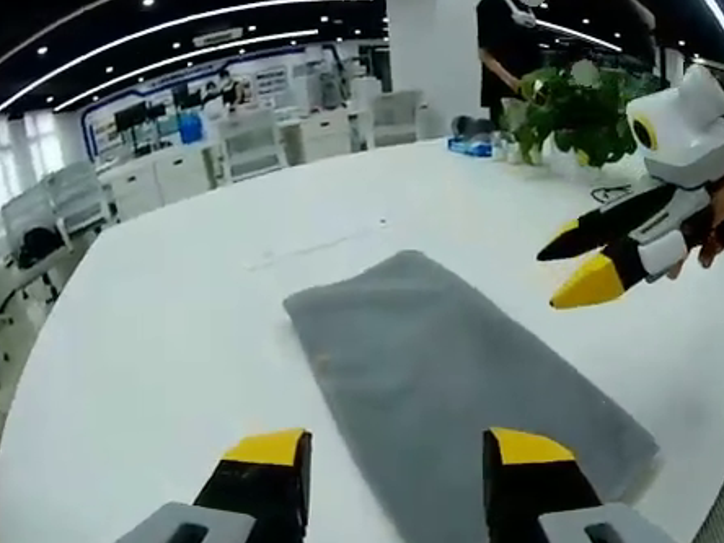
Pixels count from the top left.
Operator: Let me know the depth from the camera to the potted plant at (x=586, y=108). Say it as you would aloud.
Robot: fifty-nine centimetres
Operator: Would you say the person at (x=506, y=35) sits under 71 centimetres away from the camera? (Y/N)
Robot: N
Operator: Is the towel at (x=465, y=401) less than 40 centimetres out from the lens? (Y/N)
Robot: Y
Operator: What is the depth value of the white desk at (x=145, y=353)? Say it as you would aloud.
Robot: thirty-six centimetres
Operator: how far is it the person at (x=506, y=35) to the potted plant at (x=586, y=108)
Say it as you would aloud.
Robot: one hundred six centimetres
